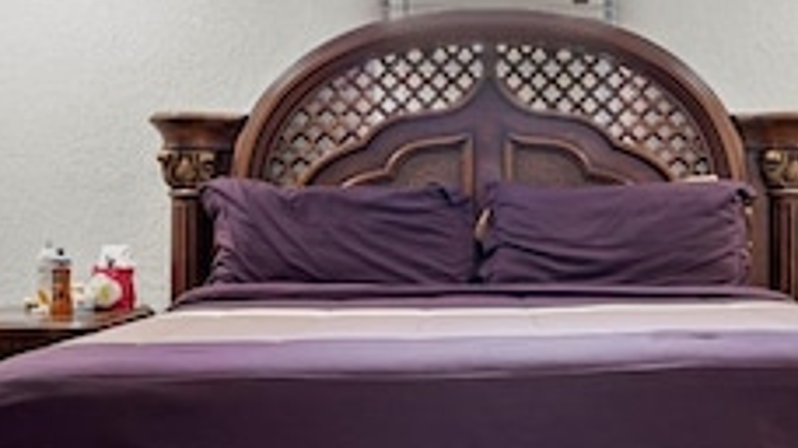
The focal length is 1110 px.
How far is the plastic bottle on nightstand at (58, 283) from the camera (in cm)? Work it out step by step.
Edges: (55, 246), (55, 319)
Actual size: about 23.3 cm
Apparent size = 319 - 246 = 73 px
Distance from the camera = focal length * actual size / apparent size = 1110 * 23.3 / 73 = 354.3 cm
